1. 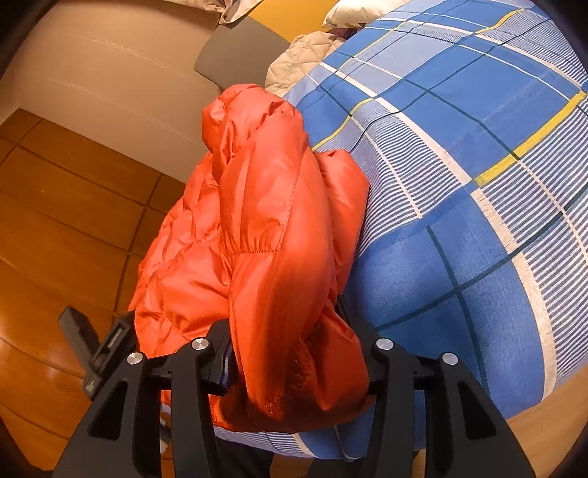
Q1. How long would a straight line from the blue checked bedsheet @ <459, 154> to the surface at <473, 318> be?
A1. 10.3 centimeters

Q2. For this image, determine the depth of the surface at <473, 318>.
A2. 8.1 centimeters

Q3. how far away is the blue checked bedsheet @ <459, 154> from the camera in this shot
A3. 11.2 centimeters

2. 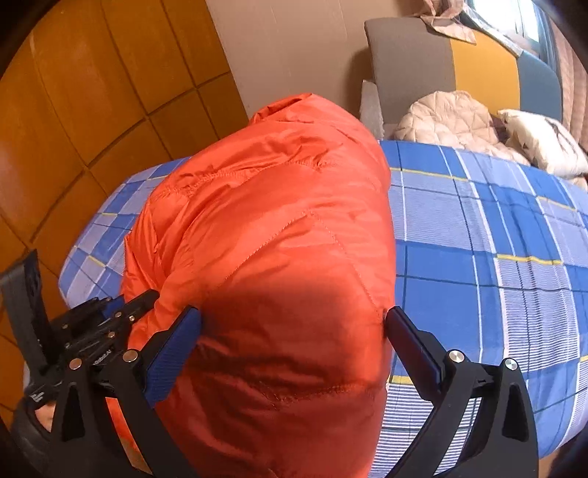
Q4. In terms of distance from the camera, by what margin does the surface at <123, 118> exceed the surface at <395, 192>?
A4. 35.3 centimeters

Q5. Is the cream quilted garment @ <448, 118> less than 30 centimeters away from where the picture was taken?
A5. No

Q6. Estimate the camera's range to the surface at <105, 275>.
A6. 37.3 centimeters

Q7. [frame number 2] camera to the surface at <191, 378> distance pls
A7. 10.5 centimeters

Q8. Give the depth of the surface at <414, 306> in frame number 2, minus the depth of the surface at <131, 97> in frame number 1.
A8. -76.1 centimeters

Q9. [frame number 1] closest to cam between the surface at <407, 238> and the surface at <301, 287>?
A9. The surface at <301, 287>

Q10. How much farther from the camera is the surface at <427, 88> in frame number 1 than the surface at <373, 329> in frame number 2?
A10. 4.6 centimeters

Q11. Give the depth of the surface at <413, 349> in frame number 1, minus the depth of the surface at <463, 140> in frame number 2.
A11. -45.6 centimeters

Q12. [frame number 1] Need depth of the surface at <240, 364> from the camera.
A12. 7.6 centimeters

